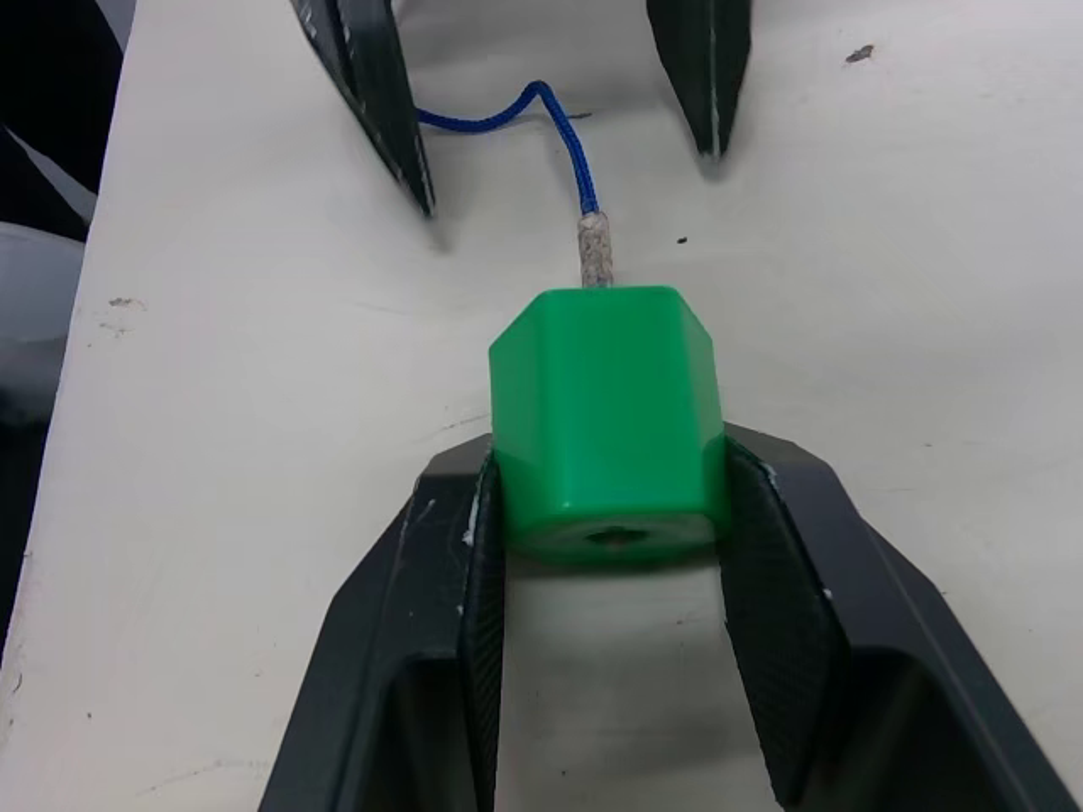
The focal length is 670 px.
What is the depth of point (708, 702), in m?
0.083
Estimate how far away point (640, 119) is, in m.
0.128
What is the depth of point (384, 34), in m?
0.104
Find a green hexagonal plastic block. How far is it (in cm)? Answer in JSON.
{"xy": [606, 413], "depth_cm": 7.8}
